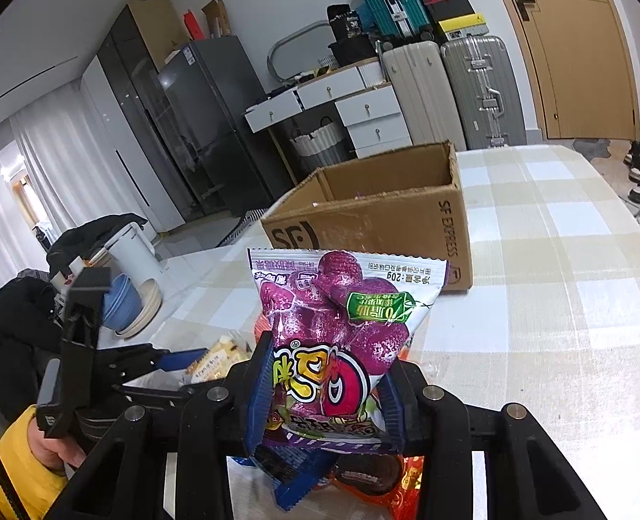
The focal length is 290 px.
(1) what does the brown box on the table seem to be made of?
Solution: cardboard
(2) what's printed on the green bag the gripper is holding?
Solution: the bag is purple, with berries and a cartoon face on it
(3) Figure out whether the point at (358, 386) or the checked tablecloth @ (567, 297) is nearer the camera.
Solution: the point at (358, 386)
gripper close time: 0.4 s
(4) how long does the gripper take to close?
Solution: 0.4 s
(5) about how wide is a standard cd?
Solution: about 12 cm across
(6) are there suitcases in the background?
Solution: yes, there are
(7) Which one is less deep in the scene, the spot @ (134, 246) or the purple snack bag @ (333, 332)?
Solution: the purple snack bag
